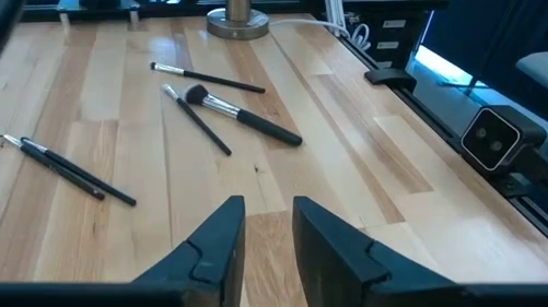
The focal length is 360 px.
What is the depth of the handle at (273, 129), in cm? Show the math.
Physical size ≈ 7.1 cm
Opposite edges: (238, 113), (301, 143)
Size in the image = sqrt((301 - 238)^2 + (143 - 113)^2) = 70 px
Depth = focal length * physical size / size in the image = 360 * 7.1 / 70 = 36.5 cm
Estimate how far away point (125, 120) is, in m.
0.359
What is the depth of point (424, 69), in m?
2.287
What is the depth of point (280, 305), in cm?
21.7
